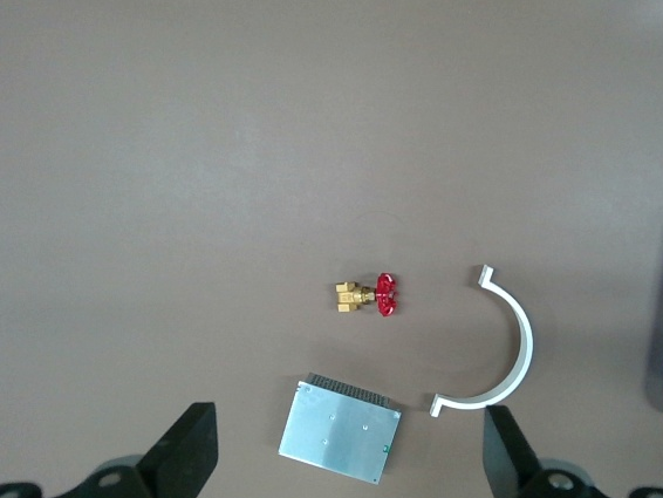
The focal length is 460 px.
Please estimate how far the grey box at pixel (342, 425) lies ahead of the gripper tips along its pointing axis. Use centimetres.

37.3 centimetres

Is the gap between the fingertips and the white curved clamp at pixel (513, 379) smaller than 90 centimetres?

Yes

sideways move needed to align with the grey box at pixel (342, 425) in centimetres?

Left 3.4 centimetres

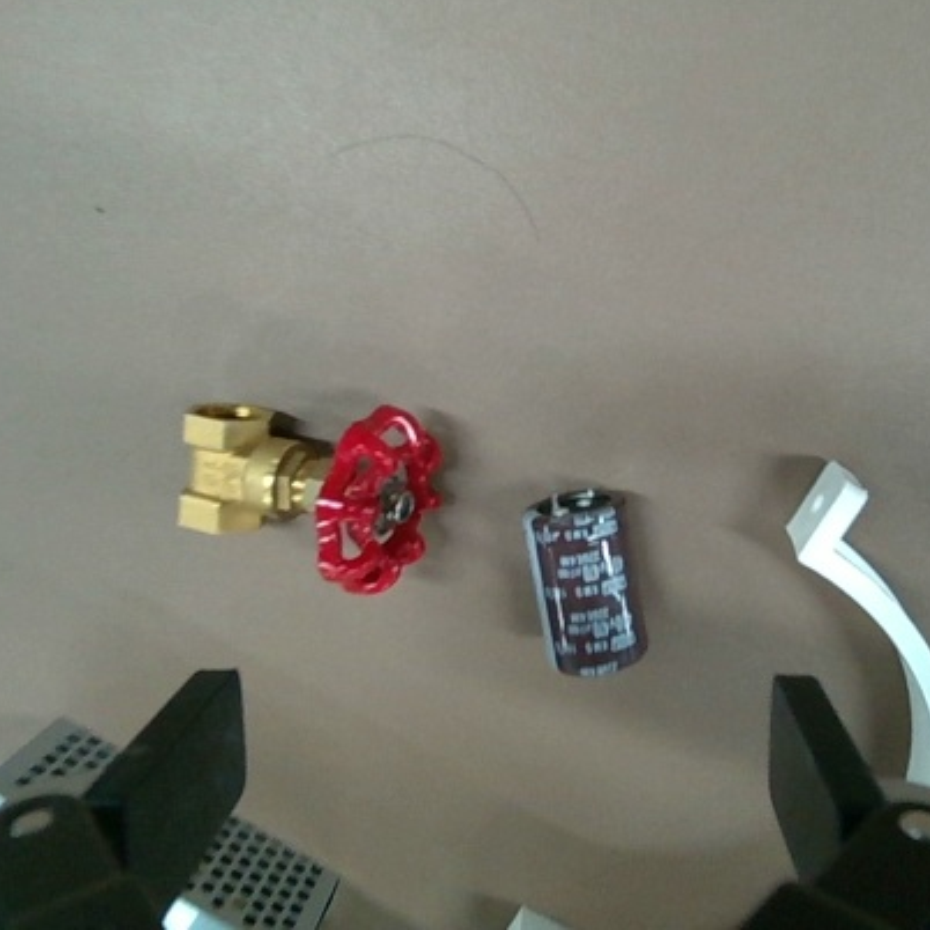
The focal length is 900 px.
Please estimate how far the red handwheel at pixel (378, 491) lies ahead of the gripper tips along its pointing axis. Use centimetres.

7.4 centimetres

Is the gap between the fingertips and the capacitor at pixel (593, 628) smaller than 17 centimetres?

Yes

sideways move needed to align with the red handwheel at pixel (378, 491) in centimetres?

Left 3.8 centimetres

